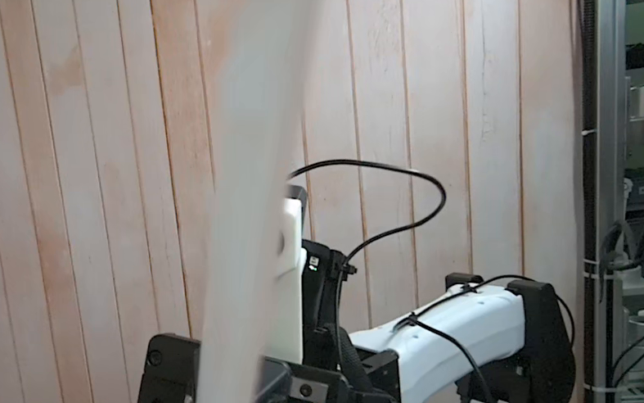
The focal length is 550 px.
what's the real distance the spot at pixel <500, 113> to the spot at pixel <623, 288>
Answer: 266 millimeters
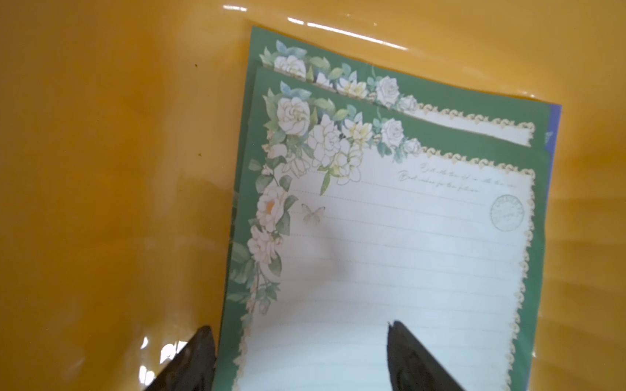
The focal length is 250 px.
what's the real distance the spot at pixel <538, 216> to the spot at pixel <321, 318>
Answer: 129 millimeters
